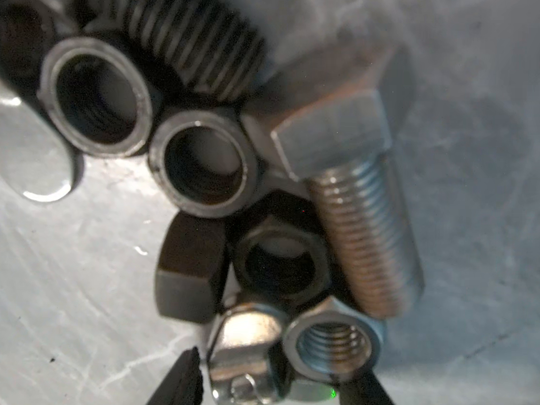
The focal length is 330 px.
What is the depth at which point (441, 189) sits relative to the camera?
6.9cm

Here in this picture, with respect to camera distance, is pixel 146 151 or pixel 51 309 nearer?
pixel 146 151

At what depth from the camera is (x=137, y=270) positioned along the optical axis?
0.091 metres

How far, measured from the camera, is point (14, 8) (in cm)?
5.2

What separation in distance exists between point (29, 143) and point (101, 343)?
0.073 meters

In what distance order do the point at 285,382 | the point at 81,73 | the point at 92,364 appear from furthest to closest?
the point at 92,364
the point at 285,382
the point at 81,73

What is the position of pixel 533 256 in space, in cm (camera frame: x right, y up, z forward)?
(5.9, -1.1, 7.4)

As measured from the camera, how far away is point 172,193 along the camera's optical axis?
6.3 centimetres

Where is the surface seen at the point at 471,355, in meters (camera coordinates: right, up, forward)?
(0.055, -0.039, 0.091)

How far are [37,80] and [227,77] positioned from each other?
36 millimetres

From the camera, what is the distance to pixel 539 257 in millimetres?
74

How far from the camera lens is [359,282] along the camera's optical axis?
2.57 inches

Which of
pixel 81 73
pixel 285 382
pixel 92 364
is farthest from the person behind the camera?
pixel 92 364

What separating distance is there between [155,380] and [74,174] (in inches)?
3.18

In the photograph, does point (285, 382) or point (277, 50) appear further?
point (285, 382)

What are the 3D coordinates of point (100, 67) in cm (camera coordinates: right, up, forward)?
(-3.4, 2.5, 6.3)

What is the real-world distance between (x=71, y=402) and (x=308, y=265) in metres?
0.116

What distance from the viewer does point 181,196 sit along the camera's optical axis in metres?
0.063

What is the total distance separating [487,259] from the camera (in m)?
0.076

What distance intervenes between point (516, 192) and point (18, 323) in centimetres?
14.5

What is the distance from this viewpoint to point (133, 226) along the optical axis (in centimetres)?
8.4

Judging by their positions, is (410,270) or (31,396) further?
(31,396)

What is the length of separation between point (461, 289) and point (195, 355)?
0.071 meters
